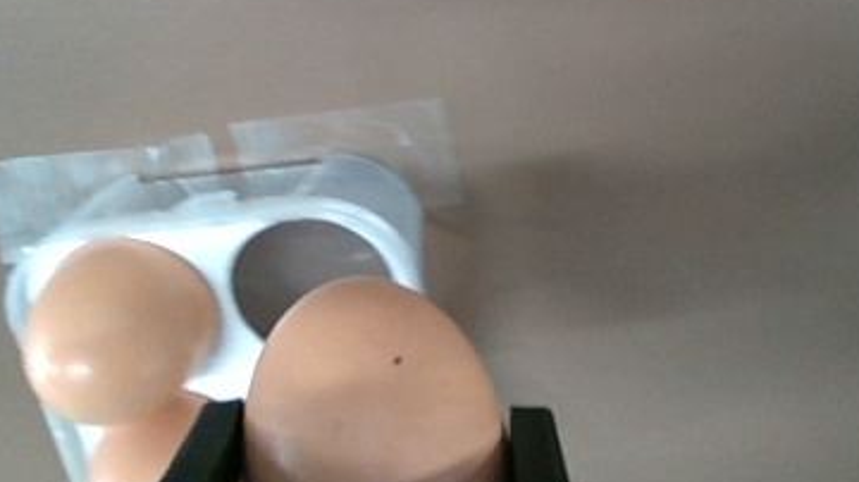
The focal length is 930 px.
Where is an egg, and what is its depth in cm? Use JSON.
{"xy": [375, 433], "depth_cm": 13.9}
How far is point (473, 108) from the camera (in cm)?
23.8
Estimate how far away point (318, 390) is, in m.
0.143
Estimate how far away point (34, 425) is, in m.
0.281
